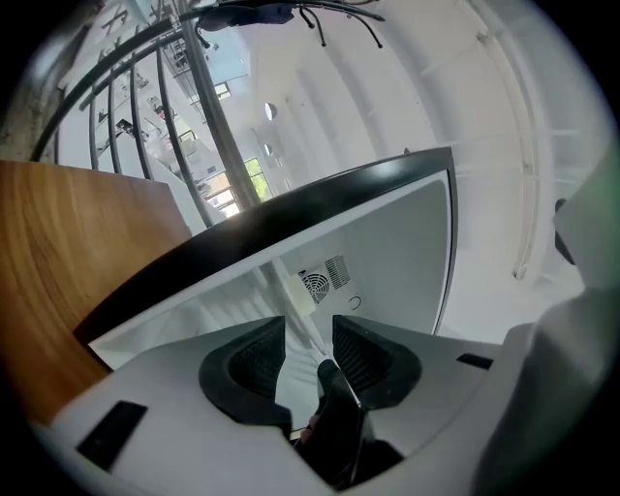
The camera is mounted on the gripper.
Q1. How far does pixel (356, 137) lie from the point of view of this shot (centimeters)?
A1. 369.7

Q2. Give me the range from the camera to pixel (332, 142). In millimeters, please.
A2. 4548

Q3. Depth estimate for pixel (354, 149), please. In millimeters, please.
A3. 4088

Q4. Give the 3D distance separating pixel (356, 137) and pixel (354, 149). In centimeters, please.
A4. 43.7

